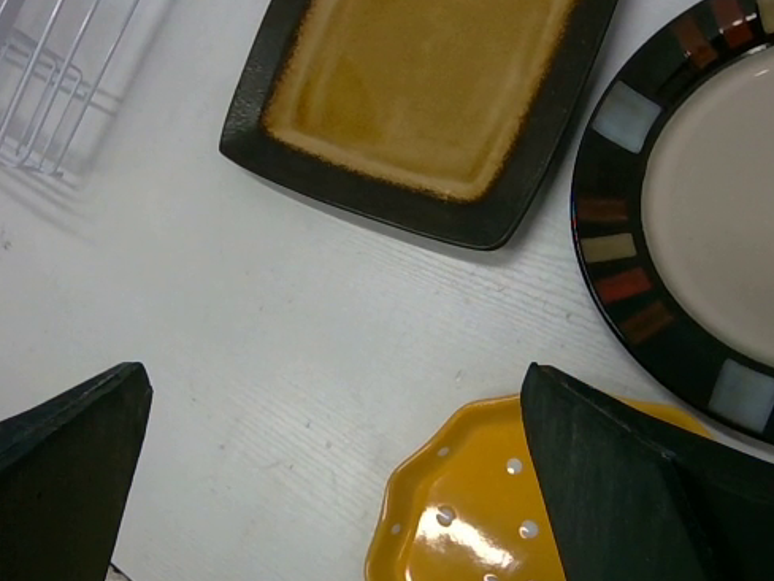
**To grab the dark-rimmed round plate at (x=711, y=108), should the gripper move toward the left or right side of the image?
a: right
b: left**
a: right

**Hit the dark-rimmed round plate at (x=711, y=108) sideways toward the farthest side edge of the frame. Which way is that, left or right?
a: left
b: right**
a: left

